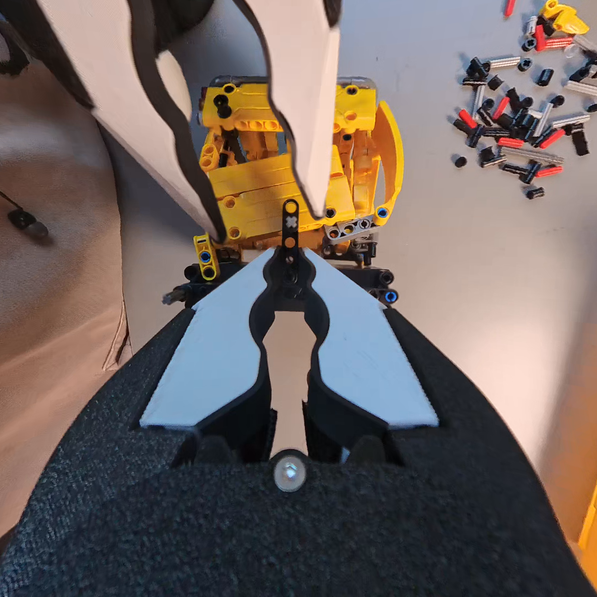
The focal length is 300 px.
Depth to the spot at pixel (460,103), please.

Around 220 mm.

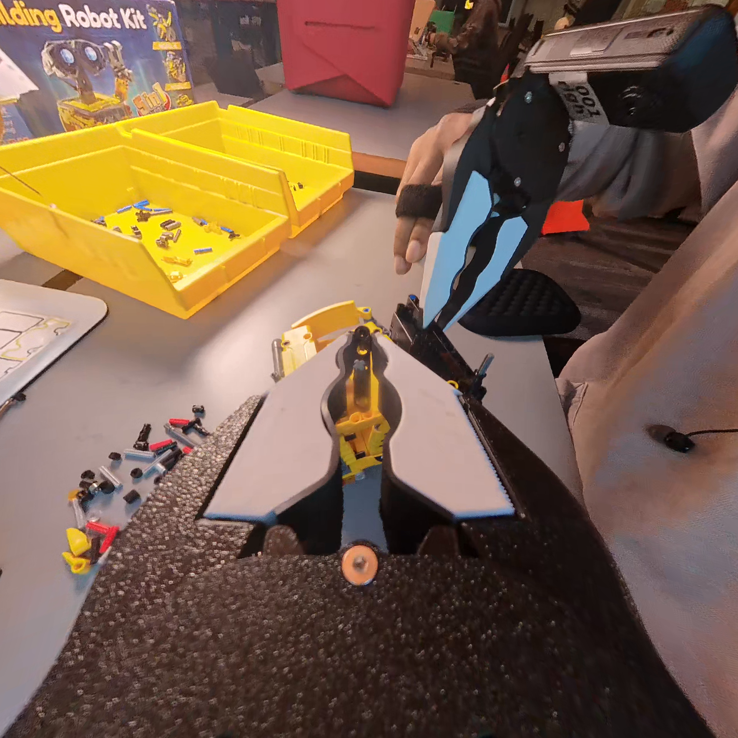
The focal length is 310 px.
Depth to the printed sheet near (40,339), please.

Around 306 mm.

